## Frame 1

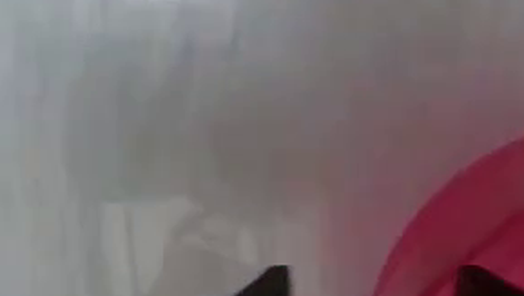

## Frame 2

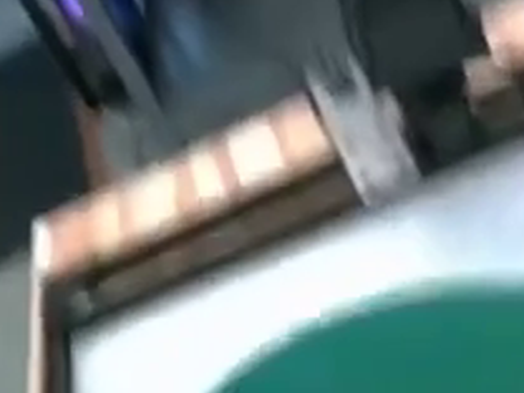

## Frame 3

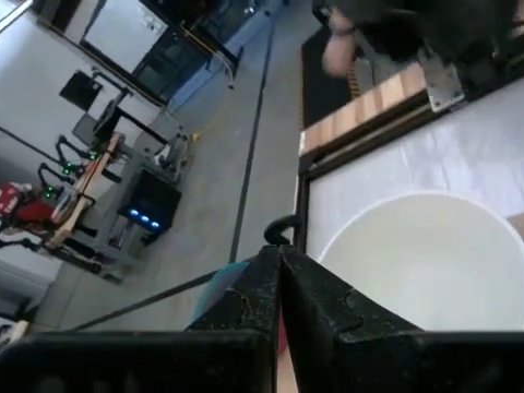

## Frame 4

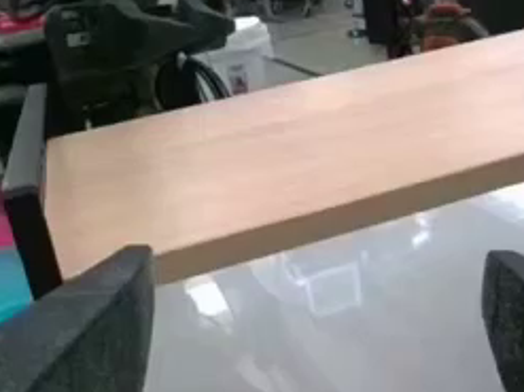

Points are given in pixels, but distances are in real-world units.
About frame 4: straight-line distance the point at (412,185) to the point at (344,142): 2 inches
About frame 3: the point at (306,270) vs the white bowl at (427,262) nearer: The point at (306,270)
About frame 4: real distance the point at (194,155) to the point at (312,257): 9 inches
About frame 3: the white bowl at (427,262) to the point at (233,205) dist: 96 inches
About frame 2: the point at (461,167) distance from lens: 27 inches
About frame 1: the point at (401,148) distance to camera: 5 inches
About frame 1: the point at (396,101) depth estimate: 5 inches
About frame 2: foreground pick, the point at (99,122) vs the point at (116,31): The point at (116,31)
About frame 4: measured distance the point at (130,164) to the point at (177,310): 7 inches
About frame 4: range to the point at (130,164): 13 inches
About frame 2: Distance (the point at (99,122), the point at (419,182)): 83 inches
